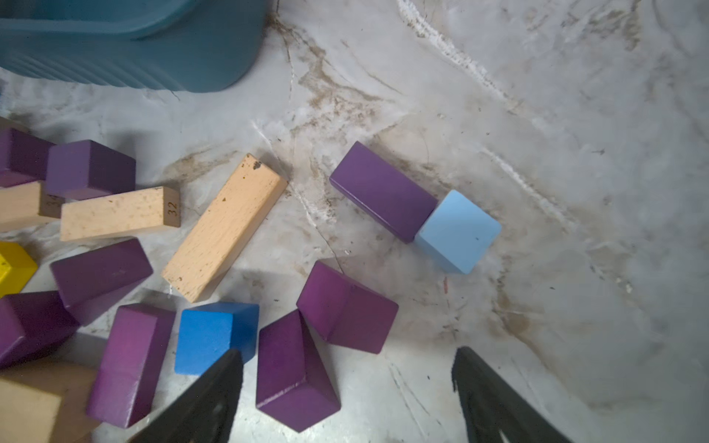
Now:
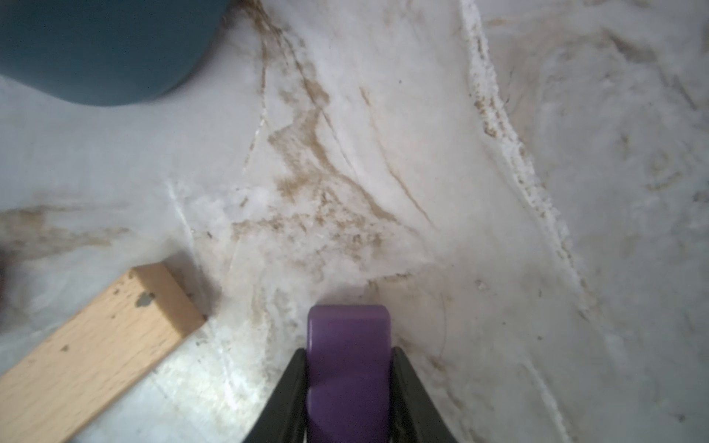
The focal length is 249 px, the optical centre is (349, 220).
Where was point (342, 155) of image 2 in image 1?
[340, 76]
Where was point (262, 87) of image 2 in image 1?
[289, 59]
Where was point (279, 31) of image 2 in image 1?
[291, 29]
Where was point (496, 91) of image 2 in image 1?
[417, 14]
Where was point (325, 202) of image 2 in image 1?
[337, 102]
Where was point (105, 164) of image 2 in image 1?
[218, 123]
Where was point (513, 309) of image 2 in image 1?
[466, 123]
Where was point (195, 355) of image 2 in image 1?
[286, 203]
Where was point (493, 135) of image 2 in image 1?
[423, 36]
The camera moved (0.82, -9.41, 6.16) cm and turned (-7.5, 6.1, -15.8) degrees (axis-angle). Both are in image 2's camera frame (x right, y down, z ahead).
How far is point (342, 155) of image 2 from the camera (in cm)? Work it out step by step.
Same point in image 1: (340, 76)
Lens distortion: small, but non-square pixels can throw off triangulation
Estimated depth ≈ 10.3 cm
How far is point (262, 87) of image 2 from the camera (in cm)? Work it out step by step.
Same point in image 1: (289, 59)
Lens distortion: small, but non-square pixels can throw off triangulation
Estimated depth ≈ 10.3 cm
